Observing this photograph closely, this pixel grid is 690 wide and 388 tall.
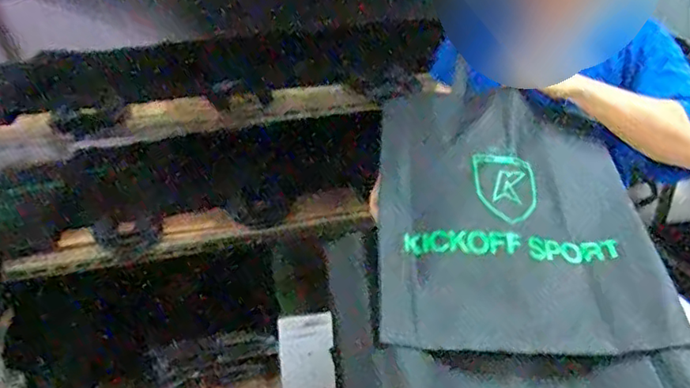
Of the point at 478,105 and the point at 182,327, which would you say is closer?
the point at 478,105

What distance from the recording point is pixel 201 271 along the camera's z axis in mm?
1705

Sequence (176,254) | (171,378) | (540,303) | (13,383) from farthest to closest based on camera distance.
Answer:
(171,378) > (13,383) > (176,254) > (540,303)

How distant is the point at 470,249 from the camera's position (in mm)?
768

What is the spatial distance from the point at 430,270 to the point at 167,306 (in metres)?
1.264

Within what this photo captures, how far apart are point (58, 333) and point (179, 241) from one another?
21.37 inches

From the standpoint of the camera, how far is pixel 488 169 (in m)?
0.813

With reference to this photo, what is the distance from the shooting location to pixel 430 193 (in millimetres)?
804

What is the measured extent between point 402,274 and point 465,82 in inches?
10.47

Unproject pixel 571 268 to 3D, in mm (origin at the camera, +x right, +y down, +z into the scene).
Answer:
(303, 99, 776)

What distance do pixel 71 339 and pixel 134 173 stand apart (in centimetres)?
78.5

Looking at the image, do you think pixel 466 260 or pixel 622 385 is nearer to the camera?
pixel 622 385

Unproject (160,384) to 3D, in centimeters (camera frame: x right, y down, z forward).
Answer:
(-61.4, 63.1, 194.9)

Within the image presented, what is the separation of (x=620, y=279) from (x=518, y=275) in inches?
5.23

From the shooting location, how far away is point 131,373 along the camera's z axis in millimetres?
1902

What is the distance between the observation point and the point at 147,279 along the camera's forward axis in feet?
5.536

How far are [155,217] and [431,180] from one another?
2.920 feet

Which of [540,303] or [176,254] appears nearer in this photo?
[540,303]

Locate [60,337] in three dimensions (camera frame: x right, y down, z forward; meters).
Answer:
(-0.845, 0.426, 1.751)

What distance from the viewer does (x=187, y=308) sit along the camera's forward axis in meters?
1.843

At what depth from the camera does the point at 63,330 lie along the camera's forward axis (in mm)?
1741

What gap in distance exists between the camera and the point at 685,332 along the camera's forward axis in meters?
0.673

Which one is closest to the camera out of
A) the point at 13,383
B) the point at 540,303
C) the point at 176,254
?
the point at 540,303
